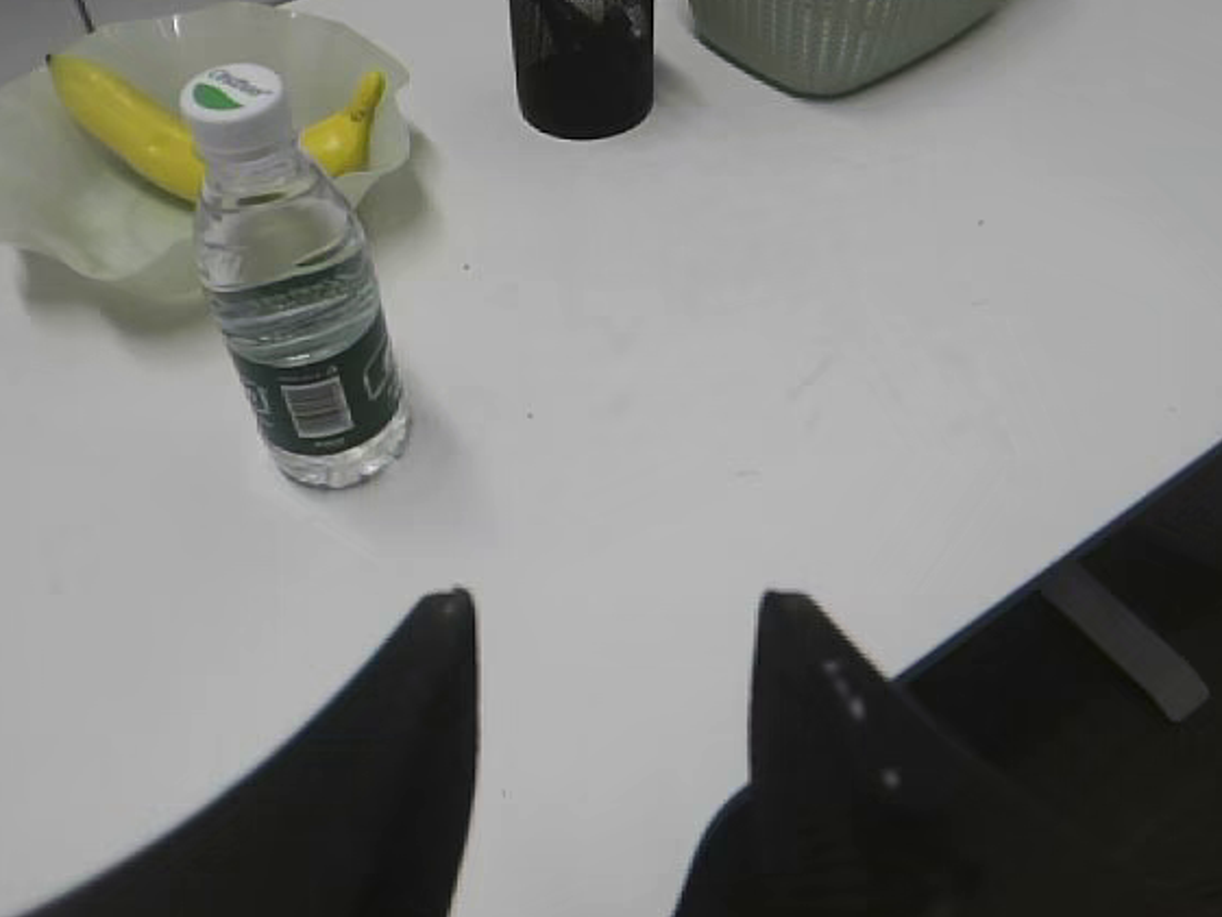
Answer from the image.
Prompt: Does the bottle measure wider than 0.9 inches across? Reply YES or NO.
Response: YES

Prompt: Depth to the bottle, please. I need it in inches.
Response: about 14 inches

